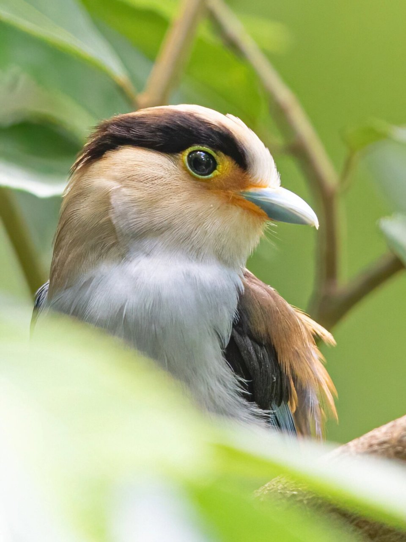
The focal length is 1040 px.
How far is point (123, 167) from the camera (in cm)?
20.0
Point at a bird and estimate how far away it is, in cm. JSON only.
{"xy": [191, 264], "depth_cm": 19.6}
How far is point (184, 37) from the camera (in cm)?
23.4
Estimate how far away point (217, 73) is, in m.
0.261
